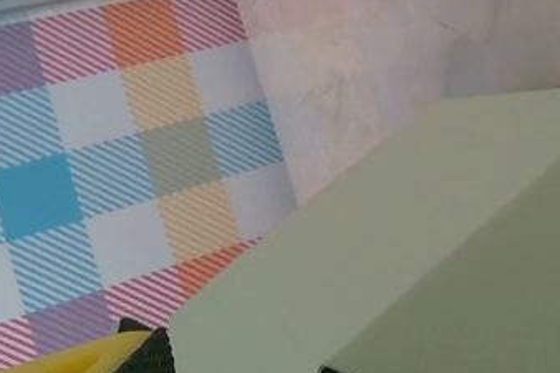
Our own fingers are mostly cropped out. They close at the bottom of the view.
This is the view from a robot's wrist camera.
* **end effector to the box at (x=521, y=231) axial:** 4.9 cm
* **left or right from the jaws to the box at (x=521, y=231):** right
